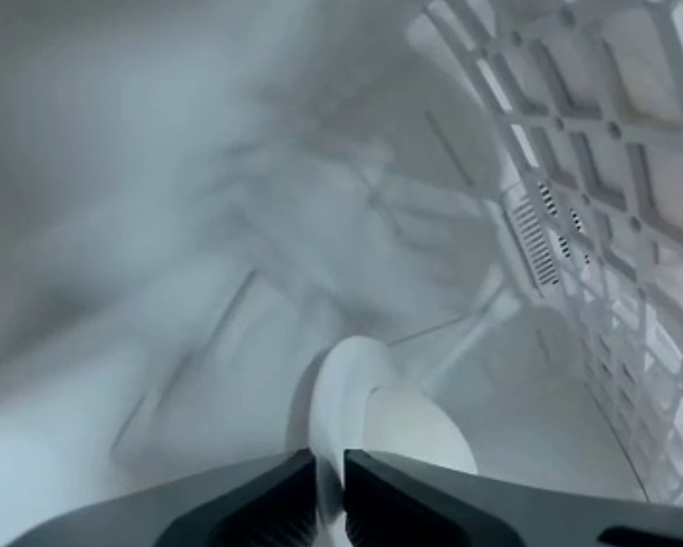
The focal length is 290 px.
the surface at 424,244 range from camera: 8.0 inches
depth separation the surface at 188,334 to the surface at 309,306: 3.5 inches
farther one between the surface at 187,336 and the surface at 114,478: the surface at 187,336
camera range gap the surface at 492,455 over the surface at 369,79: 3.8 inches
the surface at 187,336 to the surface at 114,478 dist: 2.4 inches
